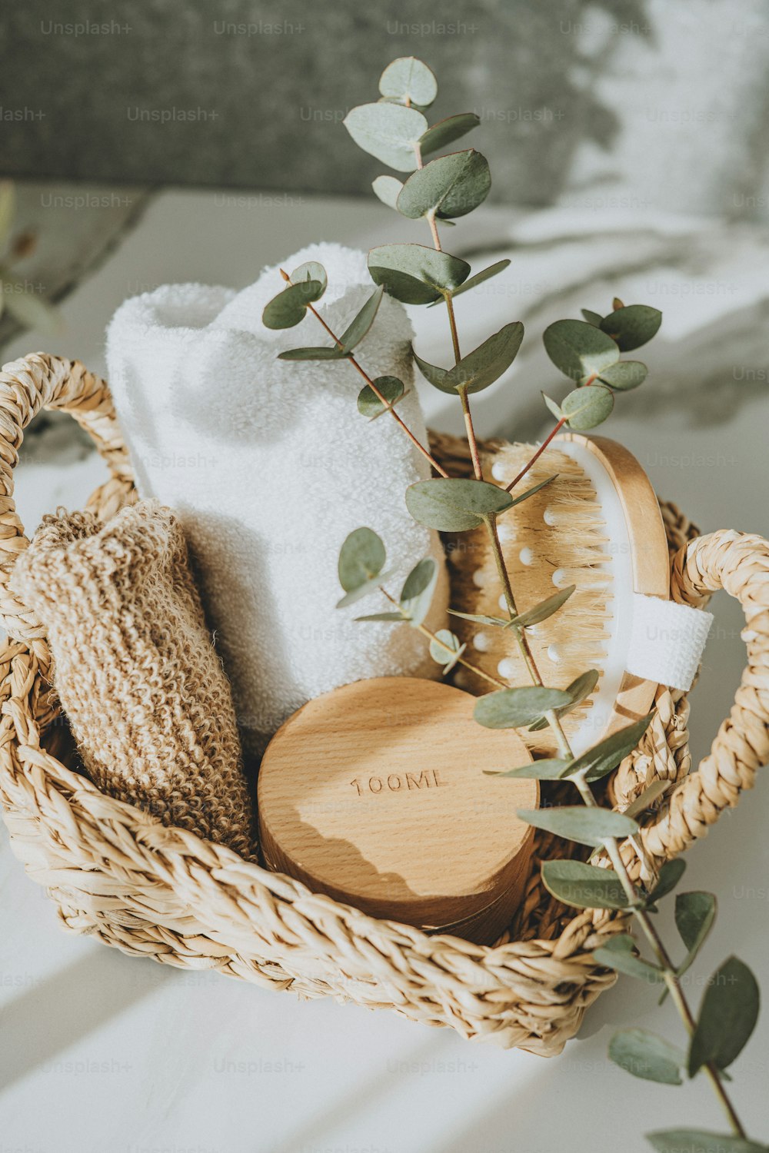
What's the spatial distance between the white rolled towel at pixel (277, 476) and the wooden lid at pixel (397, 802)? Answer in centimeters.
about 10.3 cm

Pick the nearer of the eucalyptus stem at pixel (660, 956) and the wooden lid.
the eucalyptus stem

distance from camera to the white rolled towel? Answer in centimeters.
about 38.9 cm

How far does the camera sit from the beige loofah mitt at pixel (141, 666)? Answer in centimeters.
about 36.4 cm

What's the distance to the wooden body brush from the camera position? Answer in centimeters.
about 40.2 cm

